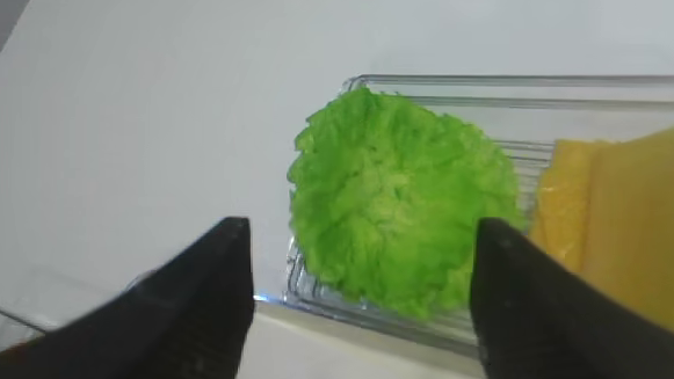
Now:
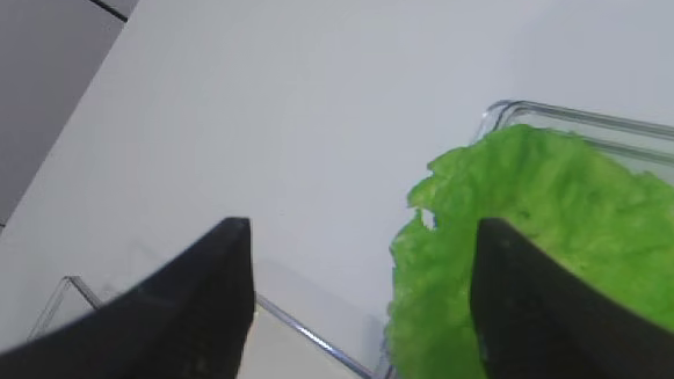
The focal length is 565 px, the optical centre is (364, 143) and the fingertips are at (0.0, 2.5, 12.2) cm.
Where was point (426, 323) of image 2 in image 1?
[316, 220]
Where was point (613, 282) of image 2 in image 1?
[431, 183]
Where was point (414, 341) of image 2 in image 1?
[309, 230]
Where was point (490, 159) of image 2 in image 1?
[345, 109]
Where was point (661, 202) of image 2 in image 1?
[455, 130]
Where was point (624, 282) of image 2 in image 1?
[438, 182]
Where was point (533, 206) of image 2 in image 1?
[377, 142]
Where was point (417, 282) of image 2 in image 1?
[306, 190]
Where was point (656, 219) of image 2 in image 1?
[453, 141]
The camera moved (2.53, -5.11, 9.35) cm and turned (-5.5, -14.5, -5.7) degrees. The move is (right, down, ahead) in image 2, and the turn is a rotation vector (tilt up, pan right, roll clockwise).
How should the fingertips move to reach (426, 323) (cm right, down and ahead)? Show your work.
Match in image 1: (316, 220)
Lens distortion: small
Corrected for the turn = (316, 220) rotated by (5.5, 14.5, 5.7) degrees = (455, 168)
Shift in y = 168 - 323 = -155 px
Pixels from centre = 168 - 143 = 25 px
Depth = (focal length * move down - pixels from centre * move ahead) / shift = (565 * (-5.11) - 25 * 9.35) / (-155) = (-2887.15 - 233.75) / (-155) = -3120.9 / (-155) = 20.1 cm
Right of the camera = (x - centre x) * depth / focal length = (426 - 364) * 20.1 / 565 = 2.2 cm
Down from the camera = (y - centre y) * depth / focal length = (323 - 143) * 20.1 / 565 = 6.4 cm
From the fingertips = (right, down, depth) - fingertips = (2.2, 6.4, 20.1) - (0.0, 2.5, 12.2) = (2.2, 3.9, 7.9) cm
Is that point where the fingertips would close? no
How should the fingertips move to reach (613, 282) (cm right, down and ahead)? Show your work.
Match in image 1: (431, 183)
Lens distortion: small
Corrected for the turn = (431, 183) rotated by (5.5, 14.5, 5.7) degrees = (581, 144)
Shift in y = 144 - 282 = -138 px
Pixels from centre = 144 - 143 = 1 px
Depth = (focal length * move down - pixels from centre * move ahead) / shift = (565 * (-5.11) - 1 * 9.35) / (-138) = (-2887.15 - 9.35) / (-138) = -2896.5 / (-138) = 21.0 cm
Right of the camera = (x - centre x) * depth / focal length = (613 - 364) * 21.0 / 565 = 9.3 cm
Down from the camera = (y - centre y) * depth / focal length = (282 - 143) * 21.0 / 565 = 5.2 cm
From the fingertips = (right, down, depth) - fingertips = (9.3, 5.2, 21.0) - (0.0, 2.5, 12.2) = (9.3, 2.7, 8.8) cm
Is that point where the fingertips would close? no
